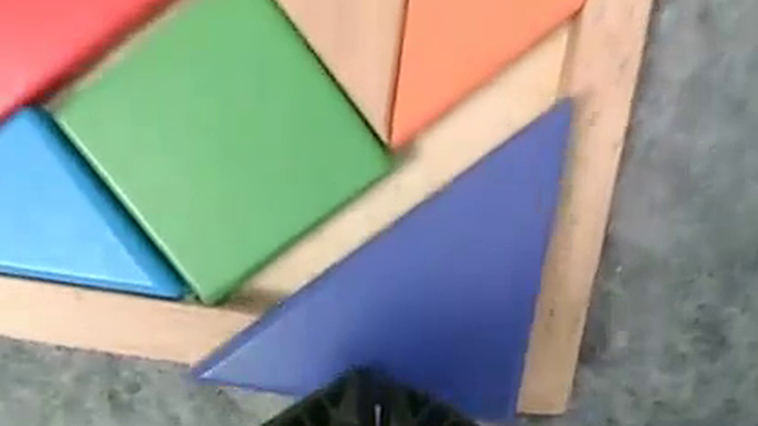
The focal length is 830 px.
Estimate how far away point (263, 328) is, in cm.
12.7
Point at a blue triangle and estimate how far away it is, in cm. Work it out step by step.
Pixel: (19, 207)
Endpoints: (18, 274), (41, 113)
Apparent size = √((41 − 18)² + (274 − 113)²) = 163 px
Actual size ≈ 2.4 cm
Depth = focal length × actual size ÷ apparent size = 830 × 2.4 ÷ 163 = 12.2 cm
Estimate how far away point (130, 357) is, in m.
0.138
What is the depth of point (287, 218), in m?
0.125
